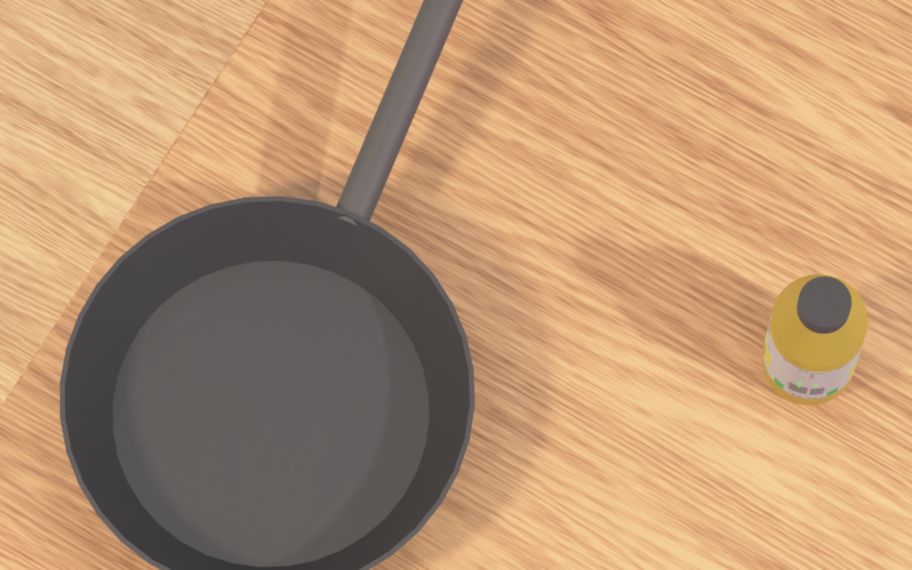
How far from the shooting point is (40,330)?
2.992 metres

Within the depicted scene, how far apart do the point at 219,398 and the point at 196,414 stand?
17 millimetres

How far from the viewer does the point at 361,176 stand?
232.6 centimetres

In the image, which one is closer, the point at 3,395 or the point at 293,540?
the point at 293,540

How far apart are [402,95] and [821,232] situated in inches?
10.38

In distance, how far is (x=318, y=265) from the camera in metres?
2.355

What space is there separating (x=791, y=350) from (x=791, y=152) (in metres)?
0.172

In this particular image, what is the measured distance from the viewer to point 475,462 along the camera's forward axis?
2.326 metres

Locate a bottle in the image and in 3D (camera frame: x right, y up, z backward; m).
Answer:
[814,339], at (0.202, -0.031, -2.241)

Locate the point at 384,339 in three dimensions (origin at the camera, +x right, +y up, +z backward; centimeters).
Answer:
(-4.2, -3.2, -234.4)

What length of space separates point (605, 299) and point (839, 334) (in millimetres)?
171

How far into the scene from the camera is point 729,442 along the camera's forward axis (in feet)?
7.638

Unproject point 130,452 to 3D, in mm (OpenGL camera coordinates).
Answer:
(-191, -98, -2325)

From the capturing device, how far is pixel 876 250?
7.749ft

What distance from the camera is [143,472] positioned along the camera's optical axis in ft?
7.615

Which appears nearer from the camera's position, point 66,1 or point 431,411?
point 431,411

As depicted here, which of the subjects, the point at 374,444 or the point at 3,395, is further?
the point at 3,395

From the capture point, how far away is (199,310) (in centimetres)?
235.0
